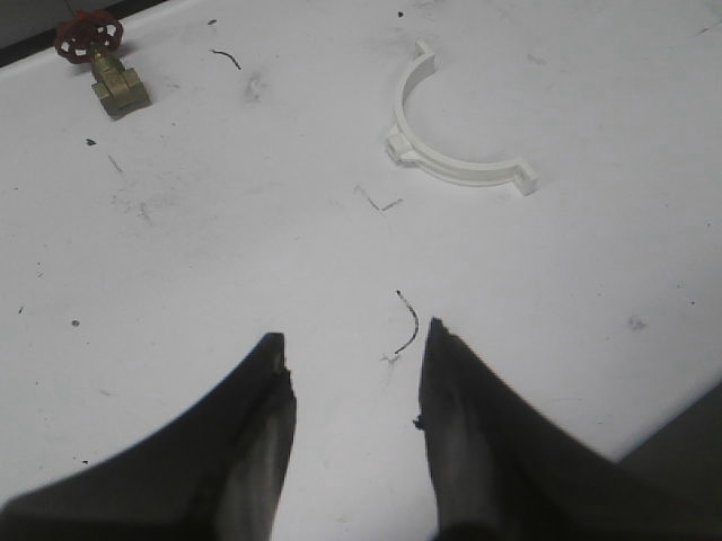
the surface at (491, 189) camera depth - 15 inches
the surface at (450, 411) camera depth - 4 inches
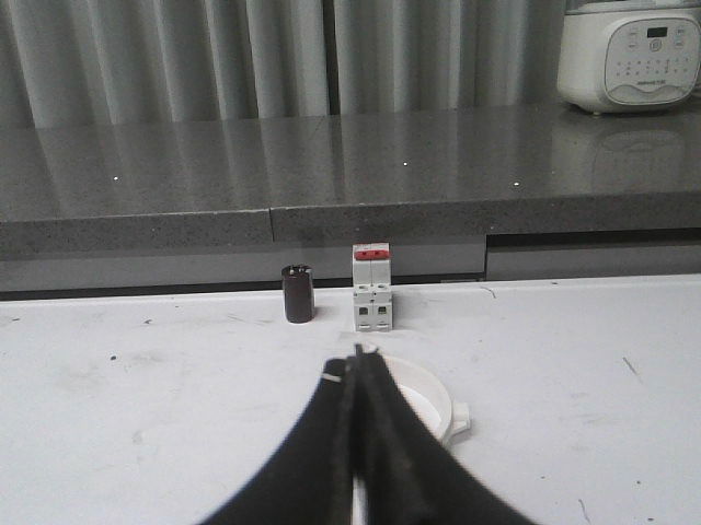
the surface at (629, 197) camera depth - 21 inches
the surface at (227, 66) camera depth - 45 inches
